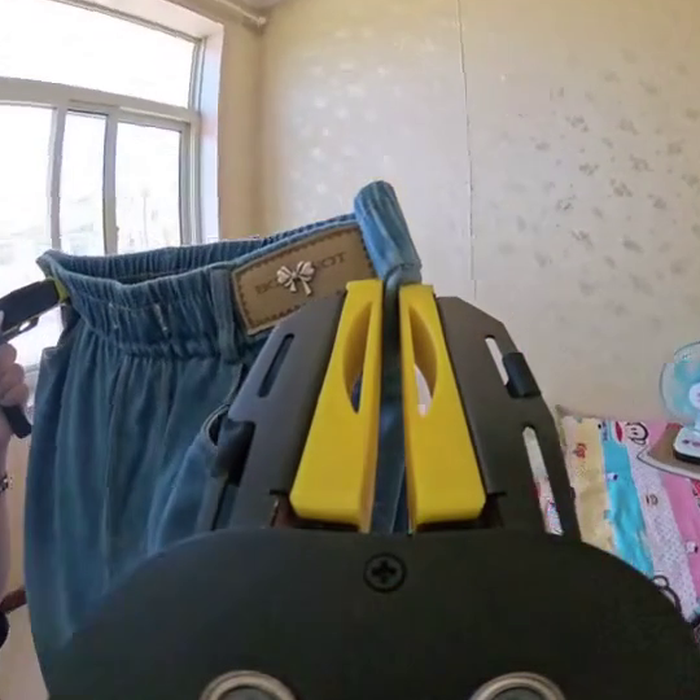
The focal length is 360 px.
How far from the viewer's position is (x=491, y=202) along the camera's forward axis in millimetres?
1348

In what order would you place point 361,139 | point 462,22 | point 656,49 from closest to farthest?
point 656,49, point 462,22, point 361,139

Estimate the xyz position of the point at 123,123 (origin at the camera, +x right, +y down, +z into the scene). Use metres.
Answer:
(-1.195, -1.094, 1.429)

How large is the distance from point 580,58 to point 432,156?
0.77 meters

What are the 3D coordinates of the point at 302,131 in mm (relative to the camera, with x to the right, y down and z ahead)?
(-277, -1171, 1741)

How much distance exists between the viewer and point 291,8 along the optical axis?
1.51m

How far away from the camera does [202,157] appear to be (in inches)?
71.95

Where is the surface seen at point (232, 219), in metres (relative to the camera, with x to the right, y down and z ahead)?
(-0.683, -0.723, 1.938)

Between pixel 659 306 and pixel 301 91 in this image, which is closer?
pixel 659 306

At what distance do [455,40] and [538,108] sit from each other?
19.38 inches

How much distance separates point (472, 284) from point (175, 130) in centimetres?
181.5

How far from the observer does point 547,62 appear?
1.00 metres

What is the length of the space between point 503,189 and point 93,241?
6.127 feet

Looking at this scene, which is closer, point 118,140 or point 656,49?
point 656,49

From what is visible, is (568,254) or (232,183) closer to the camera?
(568,254)

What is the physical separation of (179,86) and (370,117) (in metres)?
1.19

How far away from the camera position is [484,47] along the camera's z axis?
1106 mm

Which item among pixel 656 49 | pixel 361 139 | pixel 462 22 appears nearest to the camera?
pixel 656 49

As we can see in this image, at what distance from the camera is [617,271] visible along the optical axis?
3.742 ft

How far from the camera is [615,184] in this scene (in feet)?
3.40

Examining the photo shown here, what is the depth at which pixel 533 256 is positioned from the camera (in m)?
1.32

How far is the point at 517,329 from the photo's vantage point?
1.46 m

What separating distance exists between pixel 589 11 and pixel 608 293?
1.17 m
